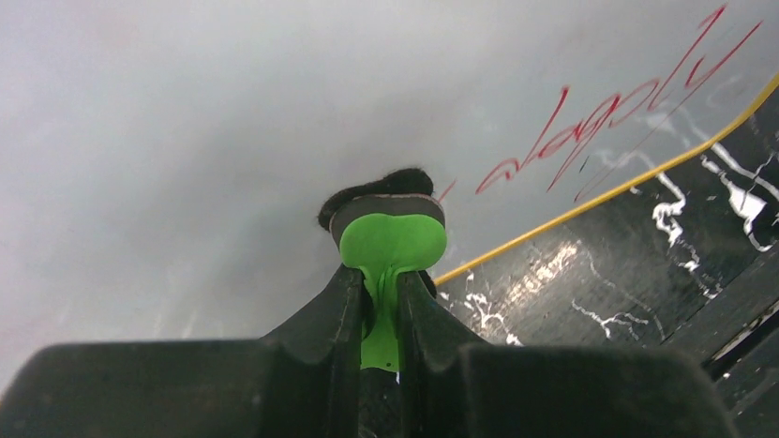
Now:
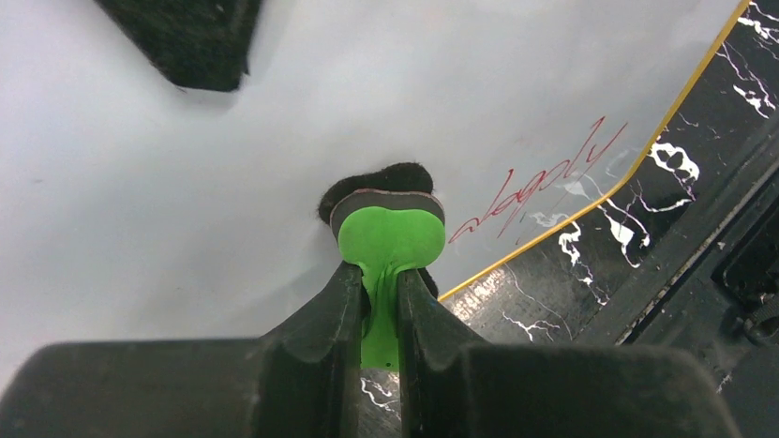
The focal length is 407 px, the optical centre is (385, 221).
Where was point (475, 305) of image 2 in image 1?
[537, 290]
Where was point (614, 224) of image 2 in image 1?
[736, 192]
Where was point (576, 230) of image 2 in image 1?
[678, 199]
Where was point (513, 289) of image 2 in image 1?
[587, 272]
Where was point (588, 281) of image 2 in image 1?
[691, 267]
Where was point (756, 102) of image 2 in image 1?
out of view
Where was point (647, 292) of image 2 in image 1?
[777, 282]
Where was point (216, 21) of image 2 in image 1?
moved
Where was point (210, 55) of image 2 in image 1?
moved
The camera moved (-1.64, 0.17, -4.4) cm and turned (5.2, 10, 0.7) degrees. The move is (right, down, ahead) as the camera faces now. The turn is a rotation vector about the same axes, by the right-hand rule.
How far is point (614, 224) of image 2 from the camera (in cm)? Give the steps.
In image 1: (736, 192)
Lens distortion: small
With the camera's turn undone = (736, 192) rotated by (-5.2, -10, -0.7) degrees = (627, 227)
Shift in x = 627 - 614 = 13 px
Pixels from centre = 627 - 385 = 242 px
Depth = (focal length · move right - pixels from centre · move ahead) / shift = (407 · (-1.64) - 242 · (-4.4)) / 13 = (-667.48 - (-1064.8)) / 13 = 397.32 / 13 = 30.6 cm
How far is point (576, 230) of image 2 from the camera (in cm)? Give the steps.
In image 1: (678, 199)
Lens distortion: small
With the camera's turn undone = (678, 199) rotated by (-5.2, -10, -0.7) degrees = (581, 234)
Shift in x = 581 - 576 = 5 px, too small to triangulate
Depth ≈ 29.4 cm
